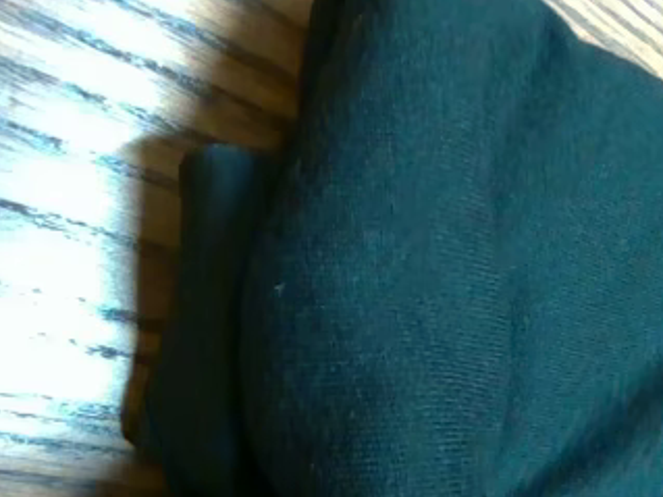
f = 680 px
The spot at x=593, y=252 from the spot at x=119, y=475, distance?
A: 8.4 cm B: 11.8 cm
-> A
In terms of distance from the camera, does the spot at x=283, y=11 exceed the spot at x=593, y=252?
A: No B: Yes
-> A
I wonder if the spot at x=9, y=369 is further away from the camera than the spot at x=574, y=485.
A: No B: Yes
-> A
What's the as-the-crow-flies distance from the spot at x=283, y=11 to the spot at x=524, y=40?
A: 1.4 cm B: 3.9 cm C: 2.7 cm D: 2.0 cm
-> B
Please tell me the depth of the spot at x=524, y=40 as seen from the camera.
A: 10.6 cm B: 22.4 cm
-> A
distance from camera to the spot at x=271, y=111?
A: 5.2 cm B: 9.5 cm
-> B
